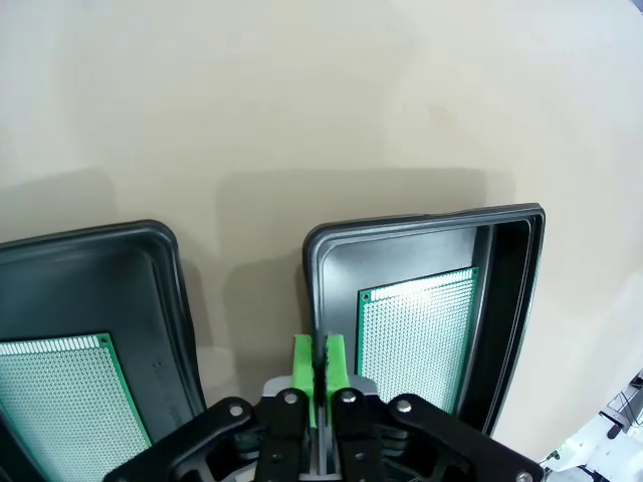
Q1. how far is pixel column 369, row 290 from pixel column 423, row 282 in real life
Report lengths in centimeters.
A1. 2.9 cm

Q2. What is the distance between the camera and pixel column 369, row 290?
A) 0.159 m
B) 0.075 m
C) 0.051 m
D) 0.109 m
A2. A

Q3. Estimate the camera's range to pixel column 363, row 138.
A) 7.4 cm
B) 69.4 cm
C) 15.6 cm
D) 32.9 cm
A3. C

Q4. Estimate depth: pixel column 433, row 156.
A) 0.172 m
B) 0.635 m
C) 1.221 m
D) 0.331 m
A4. A

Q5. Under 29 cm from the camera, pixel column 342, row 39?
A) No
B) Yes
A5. B

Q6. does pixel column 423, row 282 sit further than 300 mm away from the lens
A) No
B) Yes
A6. A

